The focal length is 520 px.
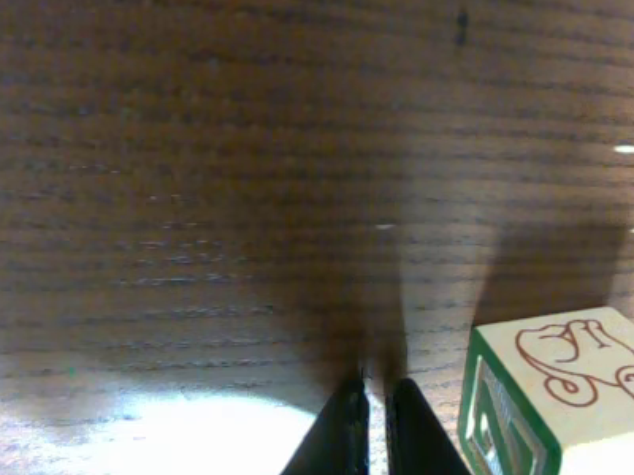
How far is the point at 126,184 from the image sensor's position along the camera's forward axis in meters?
0.073

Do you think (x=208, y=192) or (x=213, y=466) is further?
(x=213, y=466)

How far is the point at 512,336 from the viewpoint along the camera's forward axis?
0.089 metres

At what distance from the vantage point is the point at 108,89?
0.220 ft

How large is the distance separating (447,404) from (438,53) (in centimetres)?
6.8

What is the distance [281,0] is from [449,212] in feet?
0.134

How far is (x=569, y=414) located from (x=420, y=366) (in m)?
0.030

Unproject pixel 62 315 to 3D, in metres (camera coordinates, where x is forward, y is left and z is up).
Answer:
(0.080, 0.037, -0.011)

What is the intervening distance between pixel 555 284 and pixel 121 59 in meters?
0.080

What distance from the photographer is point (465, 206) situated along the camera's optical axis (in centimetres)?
8.3

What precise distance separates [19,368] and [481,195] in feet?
0.249

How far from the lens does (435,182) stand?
80 mm

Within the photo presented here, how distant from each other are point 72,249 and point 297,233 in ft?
0.102

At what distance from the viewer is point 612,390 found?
0.076 meters

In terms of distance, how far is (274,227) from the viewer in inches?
3.10

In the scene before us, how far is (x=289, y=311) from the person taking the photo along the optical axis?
0.086 meters

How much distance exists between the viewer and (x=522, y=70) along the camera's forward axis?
0.074 metres

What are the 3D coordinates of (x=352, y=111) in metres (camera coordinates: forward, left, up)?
(0.073, -0.005, 0.018)

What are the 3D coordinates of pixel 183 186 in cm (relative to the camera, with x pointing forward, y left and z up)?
(7.4, 1.8, 0.7)

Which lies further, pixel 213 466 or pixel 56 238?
pixel 213 466
